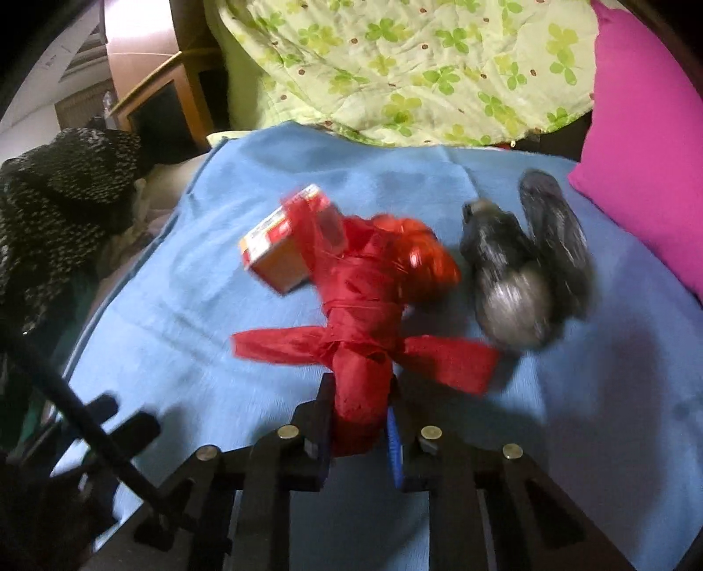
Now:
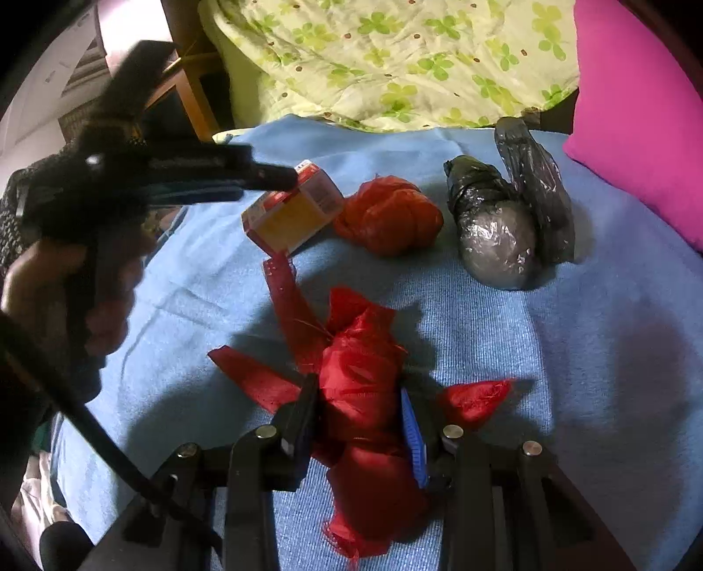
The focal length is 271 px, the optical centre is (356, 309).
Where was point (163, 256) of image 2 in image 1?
[152, 270]
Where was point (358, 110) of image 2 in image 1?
[359, 120]
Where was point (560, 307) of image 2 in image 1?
[565, 370]
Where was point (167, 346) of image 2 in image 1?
[162, 380]
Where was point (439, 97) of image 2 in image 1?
[442, 112]
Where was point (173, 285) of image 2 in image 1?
[165, 308]
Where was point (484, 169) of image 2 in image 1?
[507, 223]
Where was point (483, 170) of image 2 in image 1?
[506, 224]
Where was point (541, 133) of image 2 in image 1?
[544, 157]
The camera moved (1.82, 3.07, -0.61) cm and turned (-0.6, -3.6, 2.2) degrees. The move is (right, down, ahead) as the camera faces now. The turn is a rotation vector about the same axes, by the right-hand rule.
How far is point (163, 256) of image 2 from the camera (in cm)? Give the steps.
In image 1: (152, 270)
Lens distortion: too large to triangulate
Depth by eye ≈ 33.9 cm
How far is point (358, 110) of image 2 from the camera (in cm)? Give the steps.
In image 1: (359, 120)
Lens distortion: too large to triangulate
Depth by eye ≈ 53.9 cm
